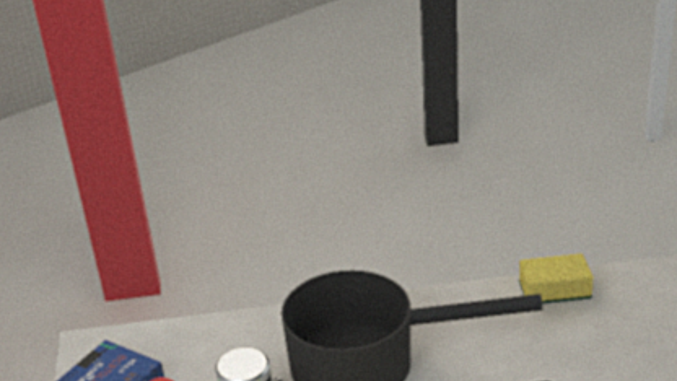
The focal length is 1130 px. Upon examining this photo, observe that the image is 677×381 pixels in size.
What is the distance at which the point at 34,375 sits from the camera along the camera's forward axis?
9.220 feet

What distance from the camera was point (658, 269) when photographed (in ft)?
5.420

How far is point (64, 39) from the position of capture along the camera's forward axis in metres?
2.643

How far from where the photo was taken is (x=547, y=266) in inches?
63.44

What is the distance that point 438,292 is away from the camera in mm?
1643

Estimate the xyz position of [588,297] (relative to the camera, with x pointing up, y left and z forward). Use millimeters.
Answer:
(-151, -352, 1601)

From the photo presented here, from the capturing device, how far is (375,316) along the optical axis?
157.0cm

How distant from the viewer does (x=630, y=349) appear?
1509mm

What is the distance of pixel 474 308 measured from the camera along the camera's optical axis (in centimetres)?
143.4

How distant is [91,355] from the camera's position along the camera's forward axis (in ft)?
4.970
